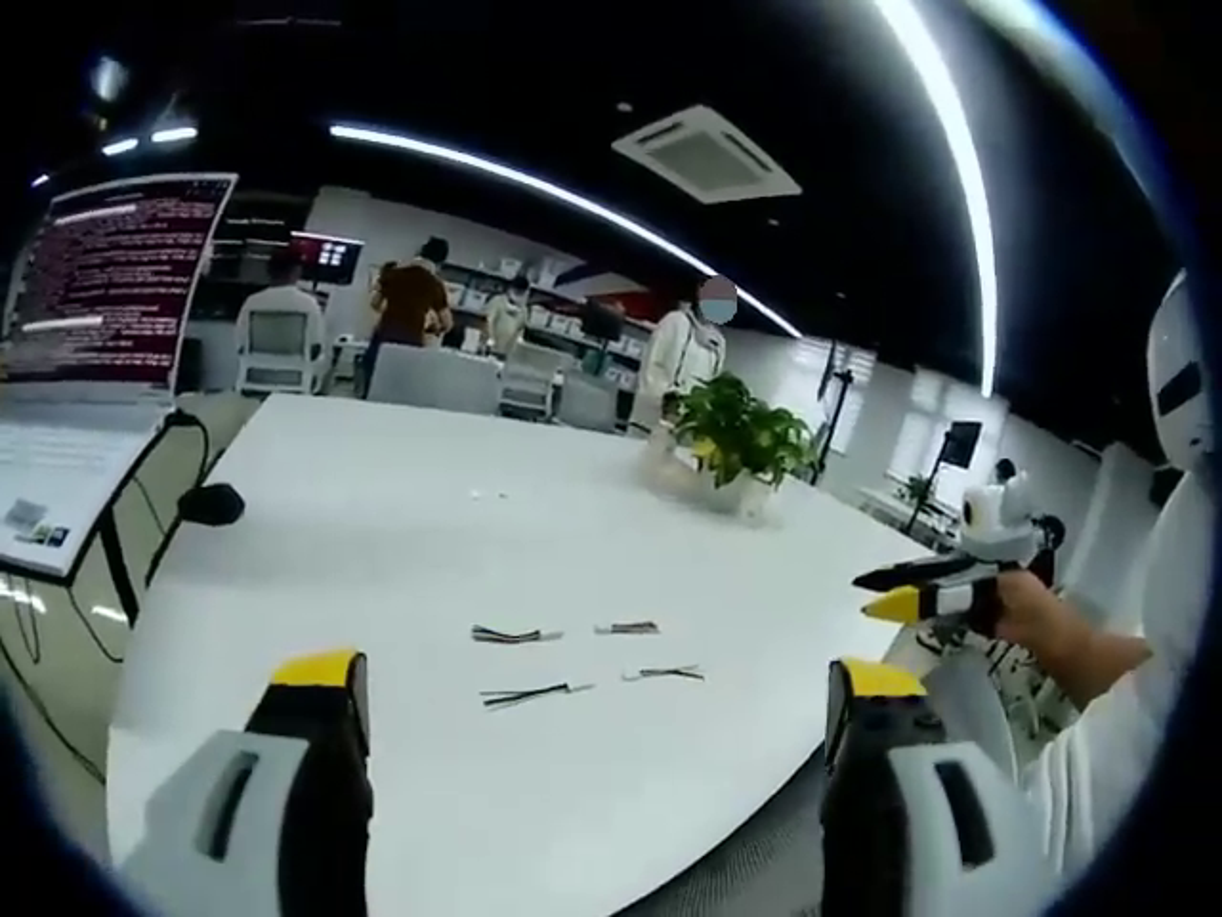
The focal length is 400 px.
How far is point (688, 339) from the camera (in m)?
1.873
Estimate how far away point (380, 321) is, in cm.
208.6
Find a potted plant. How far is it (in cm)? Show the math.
Position in the image: (745, 440)
Edge pixels: (711, 381), (776, 487)
Size in pixels = sqrt((776 - 711)**2 + (487 - 381)**2) = 124 px
Physical size ~ 30.5 cm
Distance = focal length * physical size / size in pixels = 400 * 30.5 / 124 = 98.4 cm
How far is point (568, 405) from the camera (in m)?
3.069
